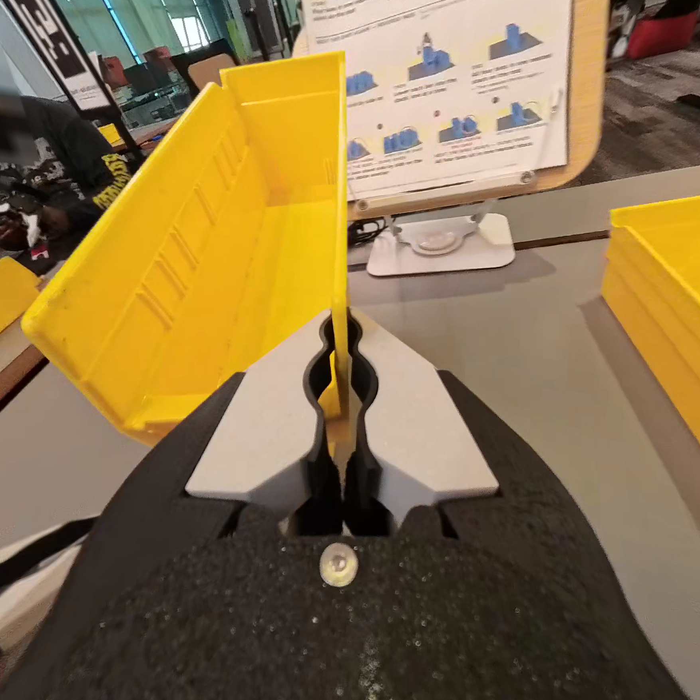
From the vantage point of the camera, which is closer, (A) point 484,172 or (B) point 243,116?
(B) point 243,116

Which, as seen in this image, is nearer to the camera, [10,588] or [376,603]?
[376,603]

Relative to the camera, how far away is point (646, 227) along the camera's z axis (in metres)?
0.337

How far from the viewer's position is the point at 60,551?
0.210 meters

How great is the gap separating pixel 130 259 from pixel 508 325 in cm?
38.5

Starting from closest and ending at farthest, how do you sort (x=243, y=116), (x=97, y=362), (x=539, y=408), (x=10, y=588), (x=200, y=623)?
1. (x=200, y=623)
2. (x=97, y=362)
3. (x=10, y=588)
4. (x=243, y=116)
5. (x=539, y=408)

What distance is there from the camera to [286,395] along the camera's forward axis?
87 millimetres

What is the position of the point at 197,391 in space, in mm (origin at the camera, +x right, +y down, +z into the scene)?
(-87, 23, 184)

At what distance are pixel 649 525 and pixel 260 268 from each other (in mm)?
351

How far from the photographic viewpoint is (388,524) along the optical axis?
0.902 ft

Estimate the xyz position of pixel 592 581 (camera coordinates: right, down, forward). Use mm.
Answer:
(39, 37, 53)

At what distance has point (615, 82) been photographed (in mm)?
2745

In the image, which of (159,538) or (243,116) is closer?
(159,538)

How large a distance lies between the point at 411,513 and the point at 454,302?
0.417m

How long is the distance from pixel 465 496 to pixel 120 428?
139 mm

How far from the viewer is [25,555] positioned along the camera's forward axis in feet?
0.649

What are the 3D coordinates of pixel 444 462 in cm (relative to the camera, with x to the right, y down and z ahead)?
(2.0, 2.4, 7.0)

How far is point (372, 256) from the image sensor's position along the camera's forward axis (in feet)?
1.858

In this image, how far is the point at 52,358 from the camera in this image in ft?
0.365

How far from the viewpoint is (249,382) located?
0.299ft

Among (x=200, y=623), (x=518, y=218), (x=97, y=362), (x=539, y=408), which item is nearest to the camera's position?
(x=200, y=623)

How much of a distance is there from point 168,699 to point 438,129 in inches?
18.80

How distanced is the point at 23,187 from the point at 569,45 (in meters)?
1.459
